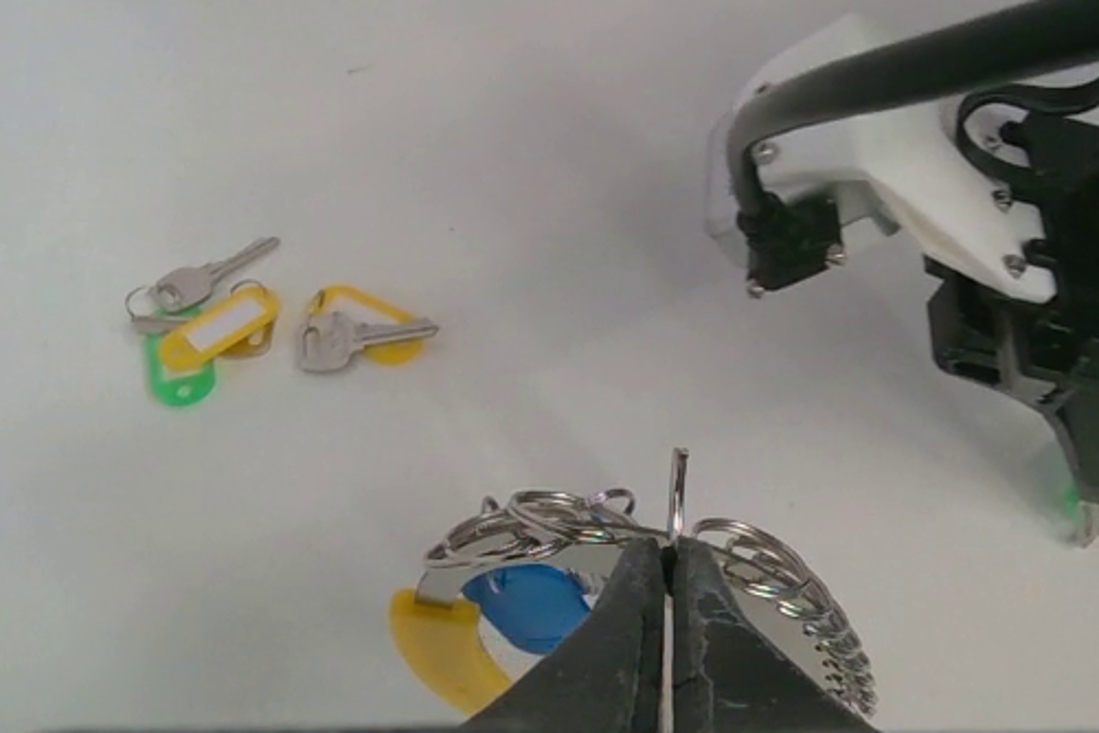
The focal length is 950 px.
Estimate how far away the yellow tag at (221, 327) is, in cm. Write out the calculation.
True size: about 4.6 cm
Edges: (164, 361), (273, 297)
Size in pixels = sqrt((273 - 164)^2 + (361 - 297)^2) = 126 px
Depth = focal length * true size / size in pixels = 950 * 4.6 / 126 = 34.7 cm
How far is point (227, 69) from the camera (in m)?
0.439
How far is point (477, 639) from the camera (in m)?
0.172
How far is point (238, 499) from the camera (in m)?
0.330
